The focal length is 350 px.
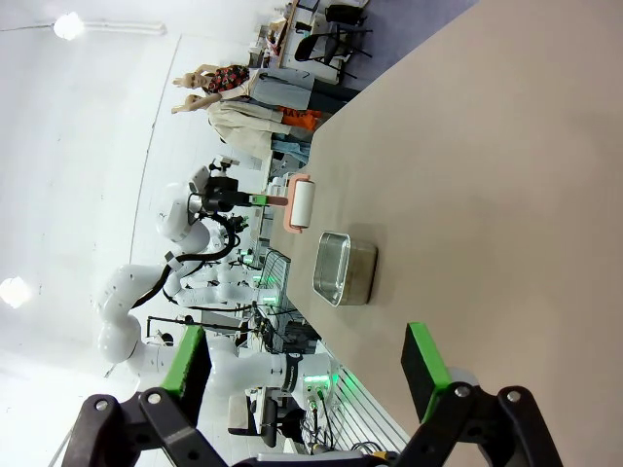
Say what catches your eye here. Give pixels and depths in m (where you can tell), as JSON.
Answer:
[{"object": "table", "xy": [506, 175], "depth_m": 0.323}, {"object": "pan", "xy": [346, 268]}]

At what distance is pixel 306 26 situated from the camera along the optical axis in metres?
3.49

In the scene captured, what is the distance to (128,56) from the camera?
152.66 inches

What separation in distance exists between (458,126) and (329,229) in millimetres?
498

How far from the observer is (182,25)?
398.5 cm

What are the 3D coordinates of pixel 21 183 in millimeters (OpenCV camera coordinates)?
(-3855, -761, 3506)

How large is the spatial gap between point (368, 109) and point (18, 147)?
5003mm

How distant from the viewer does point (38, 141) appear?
11.658 feet

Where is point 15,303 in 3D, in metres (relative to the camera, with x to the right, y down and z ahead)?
(-4.005, 0.840, 3.489)

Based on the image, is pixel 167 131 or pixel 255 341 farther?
pixel 167 131

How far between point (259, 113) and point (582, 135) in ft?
9.67

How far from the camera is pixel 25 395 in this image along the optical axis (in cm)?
283.5

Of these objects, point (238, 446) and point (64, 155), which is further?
point (64, 155)

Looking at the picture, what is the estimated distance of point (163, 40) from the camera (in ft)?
13.17

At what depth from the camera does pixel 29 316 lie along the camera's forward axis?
359.5 centimetres

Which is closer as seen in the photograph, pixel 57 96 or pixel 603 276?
pixel 603 276

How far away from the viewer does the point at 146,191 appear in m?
4.06

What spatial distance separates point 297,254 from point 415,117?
2.368 feet
